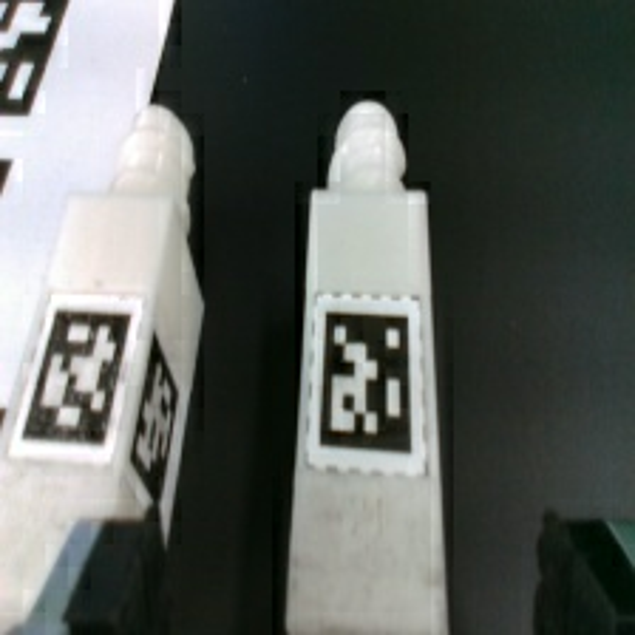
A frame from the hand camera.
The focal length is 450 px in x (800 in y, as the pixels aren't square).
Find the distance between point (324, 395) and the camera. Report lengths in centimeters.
about 9.9 centimeters
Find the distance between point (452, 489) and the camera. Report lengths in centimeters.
about 12.3 centimeters
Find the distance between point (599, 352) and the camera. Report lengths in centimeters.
about 13.4 centimeters
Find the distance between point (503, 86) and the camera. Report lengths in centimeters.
about 17.1 centimeters
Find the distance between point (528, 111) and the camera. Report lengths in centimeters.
about 16.6 centimeters
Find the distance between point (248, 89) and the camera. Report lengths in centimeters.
about 17.8 centimeters
